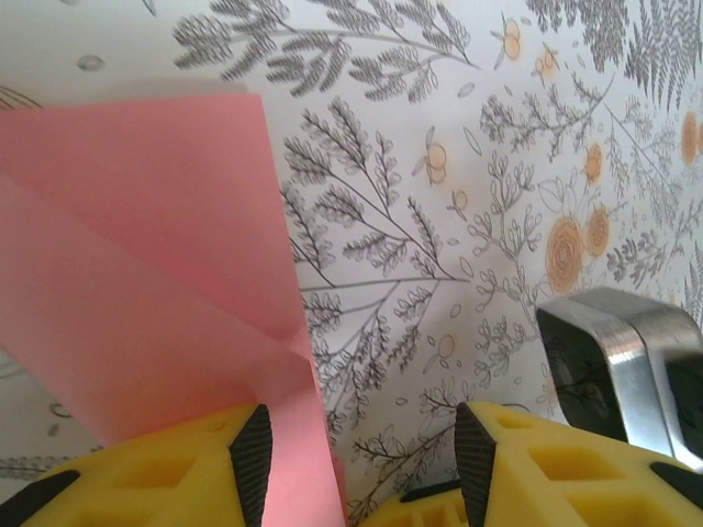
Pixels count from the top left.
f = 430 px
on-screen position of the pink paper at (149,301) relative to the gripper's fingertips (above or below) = above
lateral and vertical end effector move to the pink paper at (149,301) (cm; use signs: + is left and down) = [3.7, -3.4]
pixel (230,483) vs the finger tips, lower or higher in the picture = lower
